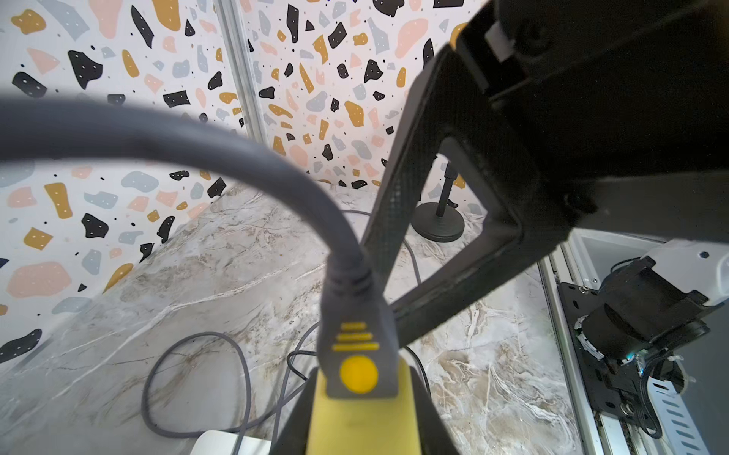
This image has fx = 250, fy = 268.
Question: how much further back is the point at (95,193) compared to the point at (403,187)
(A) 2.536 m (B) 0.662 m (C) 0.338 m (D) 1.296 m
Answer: C

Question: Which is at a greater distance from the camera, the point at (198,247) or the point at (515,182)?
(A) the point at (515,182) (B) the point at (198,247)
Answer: B

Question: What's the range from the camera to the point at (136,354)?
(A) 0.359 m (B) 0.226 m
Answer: A

